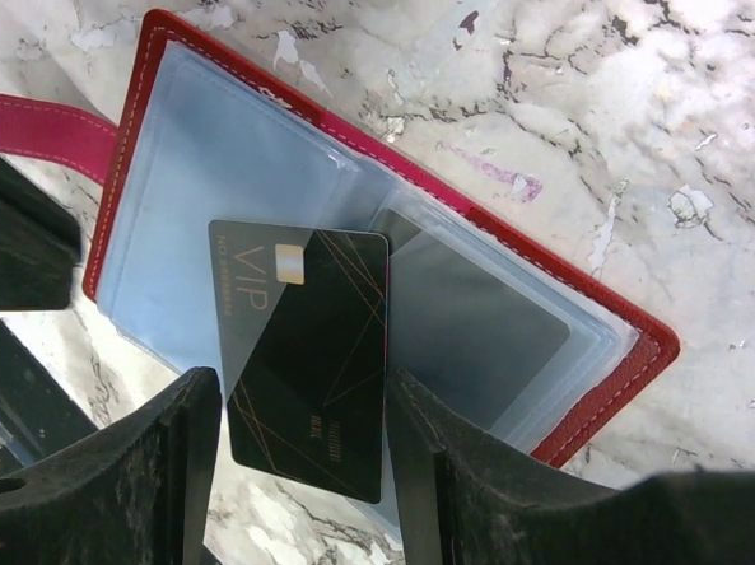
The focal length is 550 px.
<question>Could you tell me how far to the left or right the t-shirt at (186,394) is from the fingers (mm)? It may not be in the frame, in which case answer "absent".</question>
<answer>absent</answer>
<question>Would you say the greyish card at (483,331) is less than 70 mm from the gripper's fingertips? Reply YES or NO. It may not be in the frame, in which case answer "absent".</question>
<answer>YES</answer>
